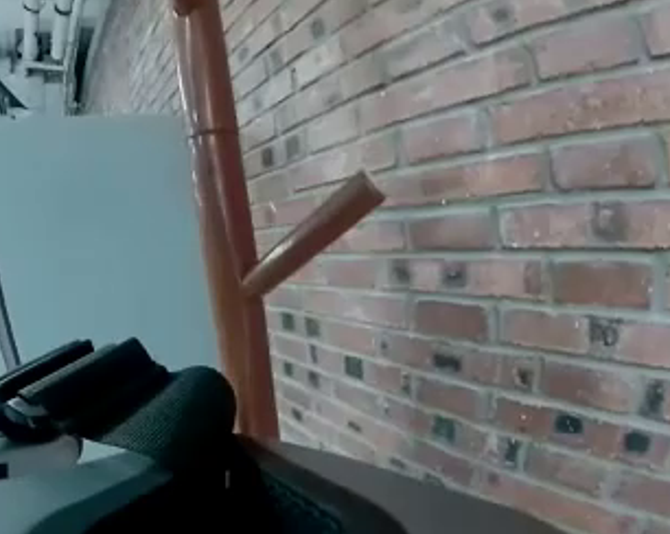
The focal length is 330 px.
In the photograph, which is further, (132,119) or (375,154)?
(132,119)

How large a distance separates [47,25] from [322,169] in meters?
2.041

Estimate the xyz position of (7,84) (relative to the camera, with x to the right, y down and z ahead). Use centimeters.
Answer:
(-216.8, -137.7, 141.0)

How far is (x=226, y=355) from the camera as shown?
185mm

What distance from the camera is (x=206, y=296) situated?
0.781 metres

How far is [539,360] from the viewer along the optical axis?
38.4 cm

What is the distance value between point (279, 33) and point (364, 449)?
81.0 centimetres

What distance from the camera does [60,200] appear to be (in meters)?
0.511

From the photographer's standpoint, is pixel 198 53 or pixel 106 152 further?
pixel 106 152

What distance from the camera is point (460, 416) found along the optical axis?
0.466 m

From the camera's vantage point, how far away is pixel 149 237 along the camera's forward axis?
2.180ft

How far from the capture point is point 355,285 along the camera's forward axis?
1.846ft

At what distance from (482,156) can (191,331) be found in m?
0.699

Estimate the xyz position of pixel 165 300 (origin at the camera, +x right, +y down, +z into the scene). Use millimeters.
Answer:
(-391, 79, 694)

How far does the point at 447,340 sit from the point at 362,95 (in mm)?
370

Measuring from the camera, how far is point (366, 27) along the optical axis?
1.436 ft

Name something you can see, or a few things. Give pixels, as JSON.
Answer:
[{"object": "strap", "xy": [169, 414]}]

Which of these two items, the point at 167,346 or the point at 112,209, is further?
the point at 167,346
